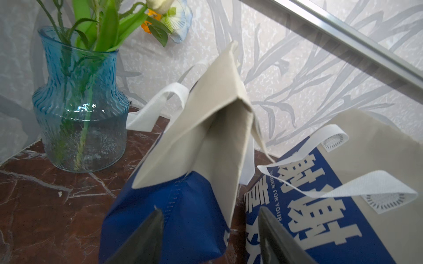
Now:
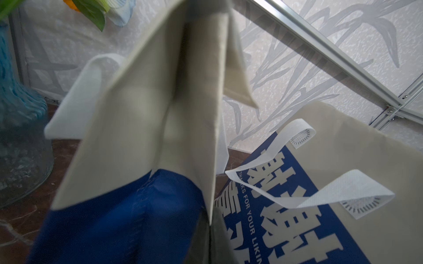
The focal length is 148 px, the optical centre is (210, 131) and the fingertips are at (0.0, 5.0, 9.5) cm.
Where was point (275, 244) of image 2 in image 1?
[299, 229]
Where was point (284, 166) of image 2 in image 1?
[314, 167]
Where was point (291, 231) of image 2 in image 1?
[315, 220]
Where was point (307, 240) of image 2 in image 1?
[329, 228]
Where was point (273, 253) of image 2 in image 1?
[297, 236]
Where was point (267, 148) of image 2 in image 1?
[298, 150]
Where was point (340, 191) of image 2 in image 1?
[363, 187]
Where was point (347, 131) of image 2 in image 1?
[382, 138]
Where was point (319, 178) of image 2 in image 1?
[346, 178]
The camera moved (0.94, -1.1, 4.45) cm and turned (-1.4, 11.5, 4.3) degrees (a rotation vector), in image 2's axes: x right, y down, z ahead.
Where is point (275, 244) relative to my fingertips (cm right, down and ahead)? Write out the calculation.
In image 1: (299, 229)
Lens distortion: small
Without the rotation = (299, 229) rotated by (1.4, -11.5, -4.3) degrees = (268, 210)
Parallax in y = 210 - 244 = -34 px
Pixels from centre = 210 - 131 = 79 px
Depth = (focal length * move down - pixels from centre * move ahead) / parallax = (148 * (-1.1) - 79 * 4.45) / (-34) = (-162.8 - 351.55) / (-34) = -514.35 / (-34) = 15.1 cm
Right of the camera ≈ 6.6 cm
Down from the camera ≈ 10.8 cm
From the fingertips = (right, down, depth) - fingertips = (6.6, 10.8, 15.1) - (0.0, 5.0, 9.5) = (6.6, 5.8, 5.6) cm
Between the fingers? no
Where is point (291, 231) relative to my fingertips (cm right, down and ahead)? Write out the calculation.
In image 1: (315, 220)
Lens distortion: small
Without the rotation = (315, 220) rotated by (1.4, -11.5, -4.3) degrees = (280, 200)
Parallax in y = 200 - 231 = -31 px
Pixels from centre = 200 - 131 = 69 px
Depth = (focal length * move down - pixels from centre * move ahead) / parallax = (148 * (-1.1) - 69 * 4.45) / (-31) = (-162.8 - 307.05) / (-31) = -469.85 / (-31) = 15.2 cm
Right of the camera ≈ 8.3 cm
Down from the camera ≈ 9.6 cm
From the fingertips = (right, down, depth) - fingertips = (8.3, 9.6, 15.2) - (0.0, 5.0, 9.5) = (8.3, 4.6, 5.7) cm
Between the fingers? no
